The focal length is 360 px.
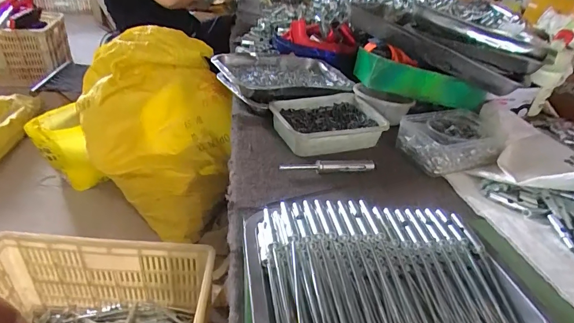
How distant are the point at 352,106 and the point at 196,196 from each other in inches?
25.96

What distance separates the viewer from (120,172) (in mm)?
1081

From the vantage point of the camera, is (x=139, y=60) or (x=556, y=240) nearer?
(x=556, y=240)

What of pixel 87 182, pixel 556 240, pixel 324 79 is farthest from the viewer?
pixel 87 182

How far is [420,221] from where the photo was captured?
0.396 metres

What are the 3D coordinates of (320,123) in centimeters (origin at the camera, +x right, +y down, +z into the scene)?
(5.6, -6.6, 62.5)

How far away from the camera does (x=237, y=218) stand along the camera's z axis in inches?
16.91

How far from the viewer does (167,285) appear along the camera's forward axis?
34.42 inches

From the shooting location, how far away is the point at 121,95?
103.2 cm

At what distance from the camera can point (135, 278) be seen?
855 mm

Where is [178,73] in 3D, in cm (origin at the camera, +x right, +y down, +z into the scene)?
(-33.1, -26.7, 109.5)

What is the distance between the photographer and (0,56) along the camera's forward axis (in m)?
2.068

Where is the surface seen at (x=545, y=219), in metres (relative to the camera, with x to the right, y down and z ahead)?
(0.338, 0.076, 0.484)

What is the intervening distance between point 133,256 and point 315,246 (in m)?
0.606

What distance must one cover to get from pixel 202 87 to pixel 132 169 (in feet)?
1.094

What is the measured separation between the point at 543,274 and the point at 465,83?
375mm

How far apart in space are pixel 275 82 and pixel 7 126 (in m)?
1.411

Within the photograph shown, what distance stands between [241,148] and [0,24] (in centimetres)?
222.6

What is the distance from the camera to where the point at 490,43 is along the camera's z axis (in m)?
0.631

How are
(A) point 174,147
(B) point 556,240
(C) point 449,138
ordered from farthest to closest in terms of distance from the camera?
(A) point 174,147 → (C) point 449,138 → (B) point 556,240

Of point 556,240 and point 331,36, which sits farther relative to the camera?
point 331,36

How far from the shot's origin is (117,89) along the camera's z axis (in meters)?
1.031

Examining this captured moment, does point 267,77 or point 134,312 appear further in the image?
point 134,312
